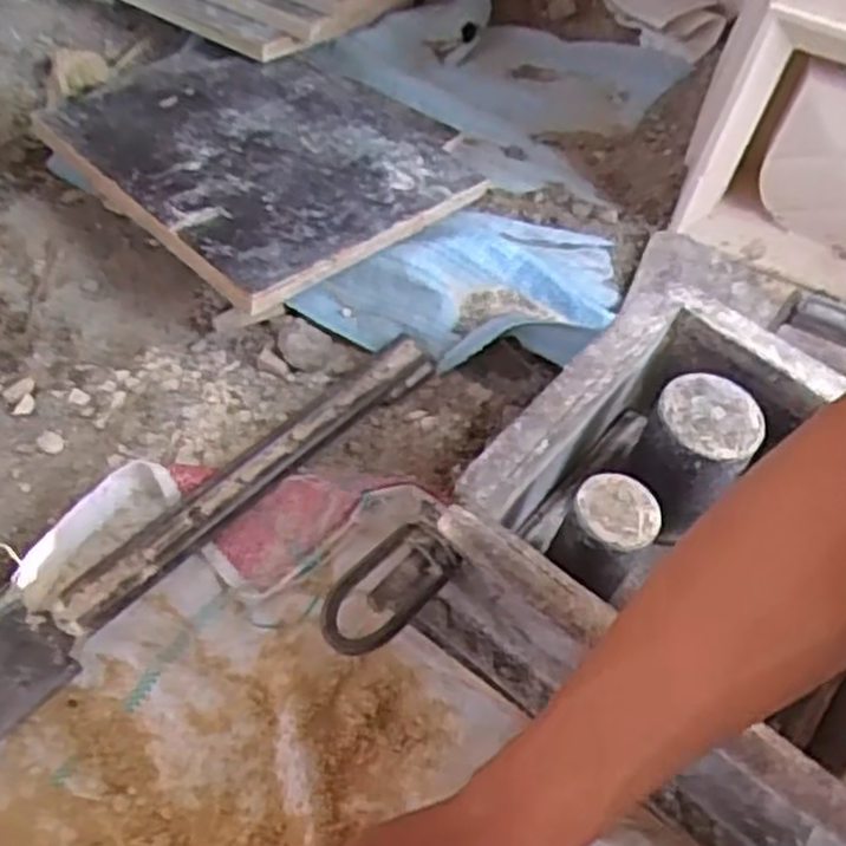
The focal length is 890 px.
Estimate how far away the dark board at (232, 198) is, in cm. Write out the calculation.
Edges: (32, 118), (487, 189)
Actual size ≈ 36.2 cm
Size in the image = √((487 − 32)² + (189 − 118)²) = 461 px
Depth = focal length × actual size ÷ size in the image = 890 × 36.2 ÷ 461 = 69.9 cm
